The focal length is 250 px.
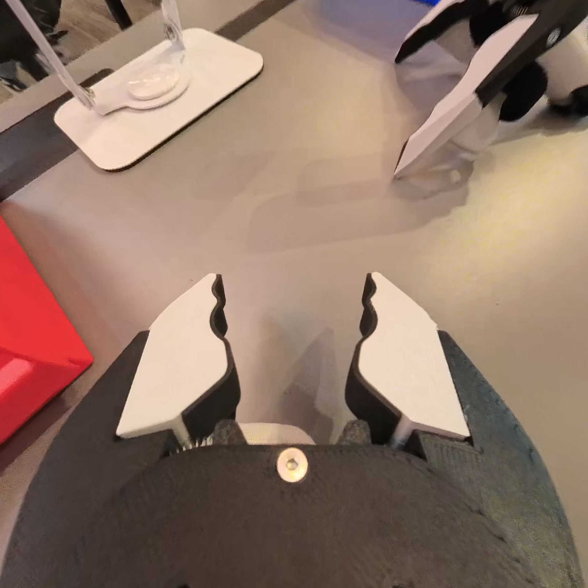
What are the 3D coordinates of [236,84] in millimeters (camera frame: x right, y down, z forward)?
(-65, -237, 278)

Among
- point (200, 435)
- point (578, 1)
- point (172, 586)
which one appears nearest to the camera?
point (172, 586)

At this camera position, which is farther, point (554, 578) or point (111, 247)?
point (111, 247)

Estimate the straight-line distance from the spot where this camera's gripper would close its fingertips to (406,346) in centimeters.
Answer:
7.7

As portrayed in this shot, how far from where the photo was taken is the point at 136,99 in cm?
28.3

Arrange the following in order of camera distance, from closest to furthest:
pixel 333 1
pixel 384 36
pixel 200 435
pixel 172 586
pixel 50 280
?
1. pixel 172 586
2. pixel 200 435
3. pixel 50 280
4. pixel 384 36
5. pixel 333 1

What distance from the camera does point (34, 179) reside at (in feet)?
0.86

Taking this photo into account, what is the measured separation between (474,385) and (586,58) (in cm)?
28.5

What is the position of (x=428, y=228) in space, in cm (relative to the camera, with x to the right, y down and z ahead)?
(10.3, -5.0, 18.9)

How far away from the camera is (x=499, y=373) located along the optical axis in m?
0.15

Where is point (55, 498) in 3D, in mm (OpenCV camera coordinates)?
(-46, 39, 48)

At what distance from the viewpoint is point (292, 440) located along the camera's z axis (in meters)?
0.15

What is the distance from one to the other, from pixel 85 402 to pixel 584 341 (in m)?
0.24

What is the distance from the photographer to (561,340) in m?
0.15

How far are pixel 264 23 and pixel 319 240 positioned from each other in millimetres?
350

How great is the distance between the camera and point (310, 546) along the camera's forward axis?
1.56 inches

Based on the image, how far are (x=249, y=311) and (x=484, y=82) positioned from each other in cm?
21.3

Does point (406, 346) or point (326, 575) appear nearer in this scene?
point (326, 575)

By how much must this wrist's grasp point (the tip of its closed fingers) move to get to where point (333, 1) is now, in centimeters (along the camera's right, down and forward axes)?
(5.3, -37.8, 18.6)

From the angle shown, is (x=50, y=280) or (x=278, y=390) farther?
(x=50, y=280)

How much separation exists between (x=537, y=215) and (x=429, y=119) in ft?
0.35

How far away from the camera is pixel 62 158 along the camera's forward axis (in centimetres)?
27.1

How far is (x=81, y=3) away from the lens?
7.500 ft

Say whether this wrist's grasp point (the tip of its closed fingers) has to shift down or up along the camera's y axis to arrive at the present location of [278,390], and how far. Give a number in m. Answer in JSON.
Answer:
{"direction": "down", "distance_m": 0.073}

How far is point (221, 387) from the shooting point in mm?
68

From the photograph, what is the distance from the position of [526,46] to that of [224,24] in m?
0.38

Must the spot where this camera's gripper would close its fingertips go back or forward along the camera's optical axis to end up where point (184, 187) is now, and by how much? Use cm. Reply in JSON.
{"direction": "forward", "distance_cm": 9.2}
